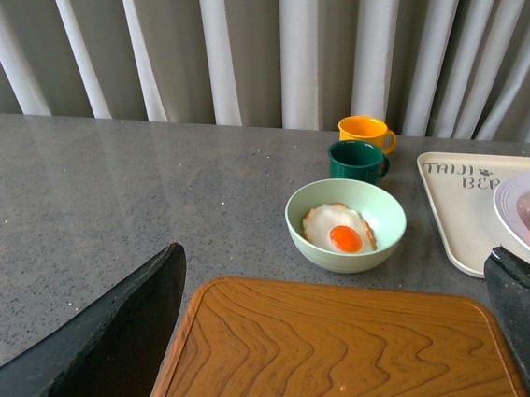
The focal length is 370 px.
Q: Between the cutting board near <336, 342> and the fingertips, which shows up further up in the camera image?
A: In the camera image, the fingertips appear further up.
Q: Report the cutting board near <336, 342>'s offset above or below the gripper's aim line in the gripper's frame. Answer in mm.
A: Move 212 mm down.
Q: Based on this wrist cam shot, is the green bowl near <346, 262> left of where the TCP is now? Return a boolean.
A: False
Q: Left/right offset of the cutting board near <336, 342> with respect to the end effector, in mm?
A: Probably 25 mm right.
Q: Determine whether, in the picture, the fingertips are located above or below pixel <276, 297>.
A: The fingertips appear above pixel <276, 297> in the picture.
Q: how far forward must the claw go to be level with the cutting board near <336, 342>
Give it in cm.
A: The cutting board near <336, 342>: 12.8 cm.
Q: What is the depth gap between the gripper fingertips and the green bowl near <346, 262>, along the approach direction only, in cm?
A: Around 19.2 cm to go.
